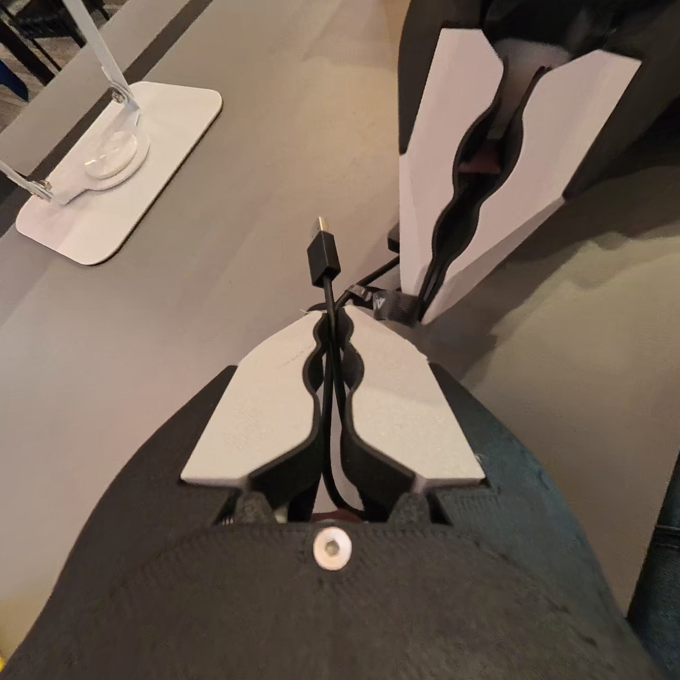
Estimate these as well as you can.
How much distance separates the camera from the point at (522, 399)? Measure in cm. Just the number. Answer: 16.6
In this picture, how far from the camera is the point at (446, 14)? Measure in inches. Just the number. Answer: 4.1
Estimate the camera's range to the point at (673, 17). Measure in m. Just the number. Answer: 0.090
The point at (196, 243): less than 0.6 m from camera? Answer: Yes
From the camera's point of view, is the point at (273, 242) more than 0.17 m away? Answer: Yes
